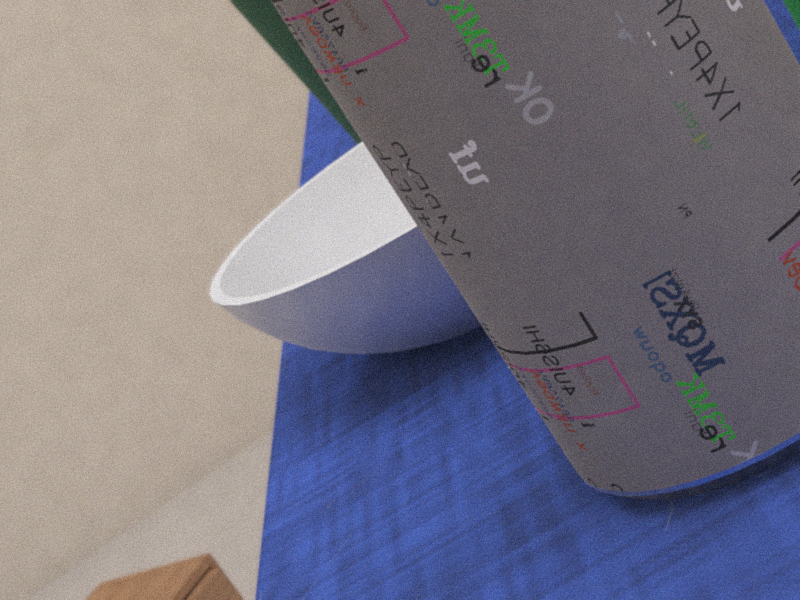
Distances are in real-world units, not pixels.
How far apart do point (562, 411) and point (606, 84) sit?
2.27 inches

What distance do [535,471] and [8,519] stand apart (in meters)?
3.140

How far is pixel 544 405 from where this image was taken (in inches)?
10.91

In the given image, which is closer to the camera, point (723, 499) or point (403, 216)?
point (723, 499)

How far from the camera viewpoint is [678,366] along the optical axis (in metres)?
0.256

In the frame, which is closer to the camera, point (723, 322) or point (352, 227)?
point (723, 322)

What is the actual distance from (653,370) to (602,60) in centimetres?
4.8

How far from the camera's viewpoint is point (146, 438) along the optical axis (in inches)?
132.09

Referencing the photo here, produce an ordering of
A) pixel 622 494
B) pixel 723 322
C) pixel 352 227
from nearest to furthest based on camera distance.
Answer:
pixel 723 322 < pixel 622 494 < pixel 352 227

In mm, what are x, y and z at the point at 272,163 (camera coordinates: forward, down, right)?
(3310, -267, -249)

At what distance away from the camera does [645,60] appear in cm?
24.3

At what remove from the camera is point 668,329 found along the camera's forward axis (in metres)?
0.254

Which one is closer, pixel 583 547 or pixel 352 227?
pixel 583 547

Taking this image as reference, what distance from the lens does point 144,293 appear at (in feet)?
10.836

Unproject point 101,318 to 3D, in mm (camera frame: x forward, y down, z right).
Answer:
(3294, 36, -580)

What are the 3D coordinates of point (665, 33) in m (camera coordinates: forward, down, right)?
(0.244, -0.038, 0.038)

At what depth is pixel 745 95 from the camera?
25.0cm

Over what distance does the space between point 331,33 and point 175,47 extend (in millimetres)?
3041

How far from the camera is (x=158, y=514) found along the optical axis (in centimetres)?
335.5

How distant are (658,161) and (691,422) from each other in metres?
0.042

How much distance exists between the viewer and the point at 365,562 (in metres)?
0.323

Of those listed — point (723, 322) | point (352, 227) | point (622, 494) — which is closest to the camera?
point (723, 322)
